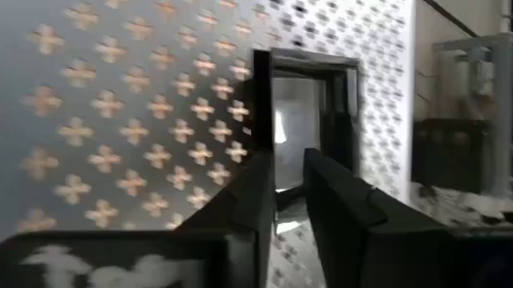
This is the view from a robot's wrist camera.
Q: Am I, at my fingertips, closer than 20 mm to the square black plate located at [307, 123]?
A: Nope.
